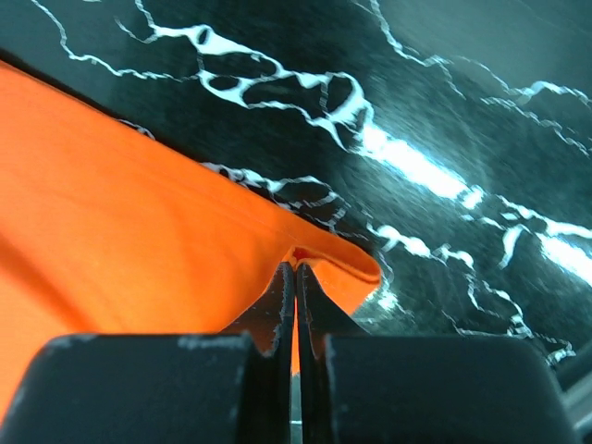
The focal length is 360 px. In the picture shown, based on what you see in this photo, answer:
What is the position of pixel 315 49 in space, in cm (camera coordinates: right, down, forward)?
(0.7, -7.4, 15.1)

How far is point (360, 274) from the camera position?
0.182 metres

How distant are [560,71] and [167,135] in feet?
0.566

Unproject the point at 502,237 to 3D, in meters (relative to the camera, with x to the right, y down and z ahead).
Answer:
(0.101, 0.006, 0.179)

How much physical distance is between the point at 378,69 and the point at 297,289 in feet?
0.326

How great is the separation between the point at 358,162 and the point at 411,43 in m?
0.054

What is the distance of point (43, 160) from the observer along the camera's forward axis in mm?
176

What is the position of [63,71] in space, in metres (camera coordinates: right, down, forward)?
(-0.106, -0.069, 0.161)

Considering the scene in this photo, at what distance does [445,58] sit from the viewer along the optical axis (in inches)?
5.87

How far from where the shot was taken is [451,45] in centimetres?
14.7

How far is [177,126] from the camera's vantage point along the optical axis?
0.168m

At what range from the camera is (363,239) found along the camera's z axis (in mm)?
185

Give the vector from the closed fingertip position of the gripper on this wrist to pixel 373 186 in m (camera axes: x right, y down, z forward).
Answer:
(0.037, -0.038, 0.024)

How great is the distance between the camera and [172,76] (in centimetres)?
15.9

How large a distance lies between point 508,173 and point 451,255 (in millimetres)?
48

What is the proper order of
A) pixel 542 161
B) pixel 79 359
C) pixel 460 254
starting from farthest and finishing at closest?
pixel 460 254 → pixel 542 161 → pixel 79 359

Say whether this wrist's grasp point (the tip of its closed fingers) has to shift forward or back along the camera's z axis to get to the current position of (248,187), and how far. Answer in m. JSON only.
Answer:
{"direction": "forward", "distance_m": 0.028}

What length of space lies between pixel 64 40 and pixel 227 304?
14.7 cm

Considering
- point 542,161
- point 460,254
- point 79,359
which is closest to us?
point 79,359

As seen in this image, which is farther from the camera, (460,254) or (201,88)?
(460,254)

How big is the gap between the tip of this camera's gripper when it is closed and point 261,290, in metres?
0.056

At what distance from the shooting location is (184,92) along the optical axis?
0.530ft

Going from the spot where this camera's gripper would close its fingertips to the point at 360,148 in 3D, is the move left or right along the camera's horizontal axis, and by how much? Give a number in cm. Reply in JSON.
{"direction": "right", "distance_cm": 3.0}

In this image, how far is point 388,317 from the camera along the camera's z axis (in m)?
0.203

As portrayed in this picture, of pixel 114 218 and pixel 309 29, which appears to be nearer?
pixel 309 29

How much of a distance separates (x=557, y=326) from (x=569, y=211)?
69 millimetres

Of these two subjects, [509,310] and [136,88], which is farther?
[509,310]
